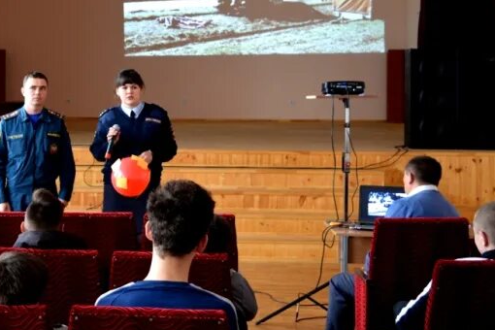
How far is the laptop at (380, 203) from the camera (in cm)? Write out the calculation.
Opposite edges: (358, 194), (404, 194)
True size ≈ 25.5 cm
Apparent size = 404 - 358 = 46 px
Focal length ≈ 960 px
Depth = focal length · true size / apparent size = 960 · 25.5 / 46 = 532.2 cm
